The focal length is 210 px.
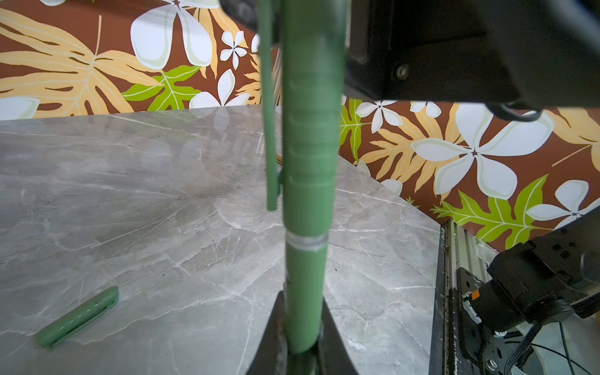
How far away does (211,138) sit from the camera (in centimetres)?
51.1

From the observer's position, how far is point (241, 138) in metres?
0.557

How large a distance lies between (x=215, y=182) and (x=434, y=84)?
385 millimetres

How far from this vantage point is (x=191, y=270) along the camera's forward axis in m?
0.270

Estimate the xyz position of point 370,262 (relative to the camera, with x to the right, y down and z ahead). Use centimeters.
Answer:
(13.4, 13.4, 39.4)

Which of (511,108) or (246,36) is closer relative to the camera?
(511,108)

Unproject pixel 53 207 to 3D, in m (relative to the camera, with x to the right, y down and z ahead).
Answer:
(-0.312, 0.027, 0.268)

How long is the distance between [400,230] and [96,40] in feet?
2.323

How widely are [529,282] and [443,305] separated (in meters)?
0.128

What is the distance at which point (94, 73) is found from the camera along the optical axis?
398 mm

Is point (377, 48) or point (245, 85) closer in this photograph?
point (377, 48)

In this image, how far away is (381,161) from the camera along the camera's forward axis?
68.9 cm

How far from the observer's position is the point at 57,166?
31.1 centimetres

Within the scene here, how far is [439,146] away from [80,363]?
29.56 inches

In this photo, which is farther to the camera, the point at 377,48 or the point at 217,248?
the point at 217,248

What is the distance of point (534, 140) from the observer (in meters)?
0.478

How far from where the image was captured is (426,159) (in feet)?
2.019
